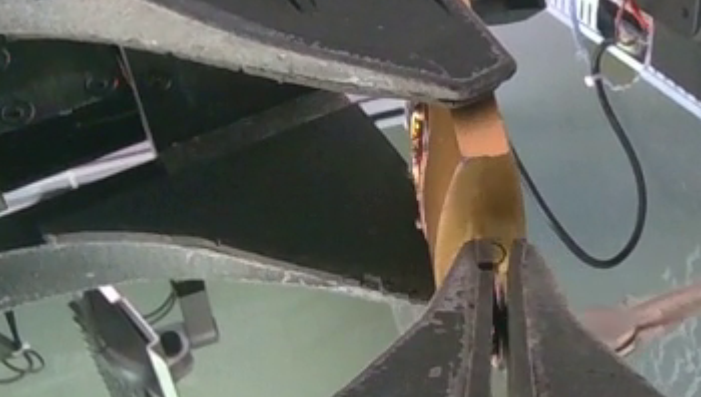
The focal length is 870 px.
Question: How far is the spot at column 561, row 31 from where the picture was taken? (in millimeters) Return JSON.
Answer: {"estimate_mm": 635}

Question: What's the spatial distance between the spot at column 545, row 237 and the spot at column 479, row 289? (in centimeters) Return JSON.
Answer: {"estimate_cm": 66.6}

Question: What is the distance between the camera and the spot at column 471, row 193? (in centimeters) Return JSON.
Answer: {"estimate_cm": 14.1}

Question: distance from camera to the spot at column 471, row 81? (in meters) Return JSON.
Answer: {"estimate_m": 0.140}

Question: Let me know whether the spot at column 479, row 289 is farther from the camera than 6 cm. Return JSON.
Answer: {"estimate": true}

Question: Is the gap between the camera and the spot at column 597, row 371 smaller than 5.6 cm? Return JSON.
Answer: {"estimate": false}

